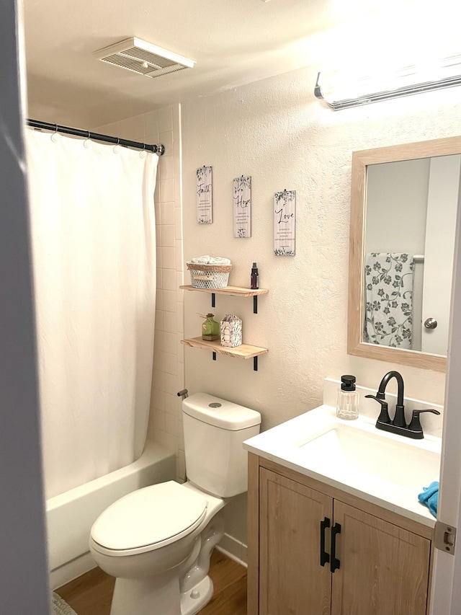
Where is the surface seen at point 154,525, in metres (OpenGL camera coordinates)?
(-0.29, -0.83, -1.87)

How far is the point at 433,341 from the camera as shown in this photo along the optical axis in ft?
5.49

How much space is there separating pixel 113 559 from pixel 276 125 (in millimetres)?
1792

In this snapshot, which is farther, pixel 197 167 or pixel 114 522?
pixel 197 167

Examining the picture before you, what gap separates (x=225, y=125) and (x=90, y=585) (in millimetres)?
2204

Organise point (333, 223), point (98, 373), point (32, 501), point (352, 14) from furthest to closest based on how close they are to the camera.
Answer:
1. point (98, 373)
2. point (333, 223)
3. point (352, 14)
4. point (32, 501)

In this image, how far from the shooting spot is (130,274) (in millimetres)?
2449

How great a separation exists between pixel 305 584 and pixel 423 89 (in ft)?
5.52

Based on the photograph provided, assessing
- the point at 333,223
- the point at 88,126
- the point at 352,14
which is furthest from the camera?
the point at 88,126

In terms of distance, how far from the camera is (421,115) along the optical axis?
162 cm

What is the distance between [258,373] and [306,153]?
973 mm

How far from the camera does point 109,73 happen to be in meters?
1.99

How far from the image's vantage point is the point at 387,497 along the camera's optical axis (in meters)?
1.38

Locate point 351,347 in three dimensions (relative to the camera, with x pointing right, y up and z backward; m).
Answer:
(0.46, -0.15, -1.88)

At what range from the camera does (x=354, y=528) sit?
1489 mm

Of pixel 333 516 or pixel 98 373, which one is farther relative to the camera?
pixel 98 373

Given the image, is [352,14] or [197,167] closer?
[352,14]

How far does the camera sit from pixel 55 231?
7.07 feet

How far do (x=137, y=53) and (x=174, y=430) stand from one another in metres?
1.83

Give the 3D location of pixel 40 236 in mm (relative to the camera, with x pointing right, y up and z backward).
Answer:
(-815, 303, -2105)

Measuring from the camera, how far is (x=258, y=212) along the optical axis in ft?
7.07

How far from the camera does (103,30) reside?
5.25 feet

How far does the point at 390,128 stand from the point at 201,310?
1215 millimetres
